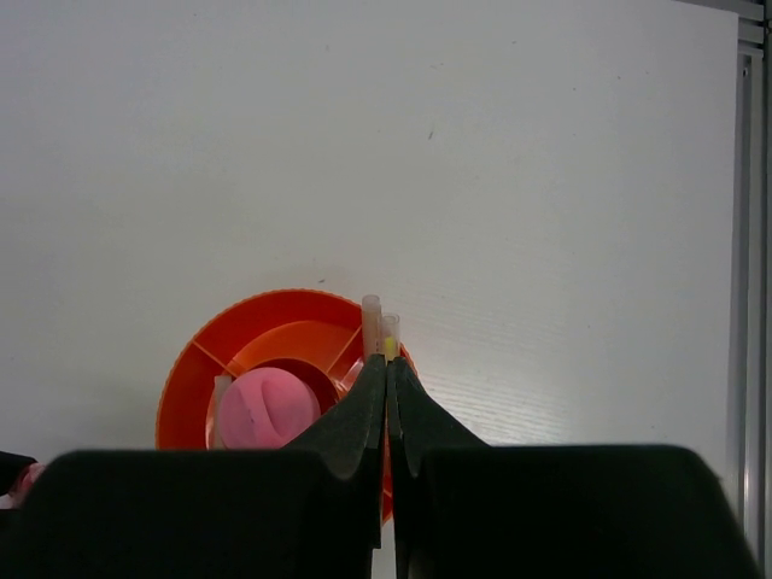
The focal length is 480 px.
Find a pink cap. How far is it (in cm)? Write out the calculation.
Pixel: (269, 404)
Endpoints: (218, 407), (319, 407)
Size in pixels = 319 - 218 = 101 px
Physical size: about 4.4 cm
Depth = focal length * physical size / size in pixels = 480 * 4.4 / 101 = 20.9 cm
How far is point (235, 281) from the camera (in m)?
0.380
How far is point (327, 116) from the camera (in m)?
0.427
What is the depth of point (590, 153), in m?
0.422
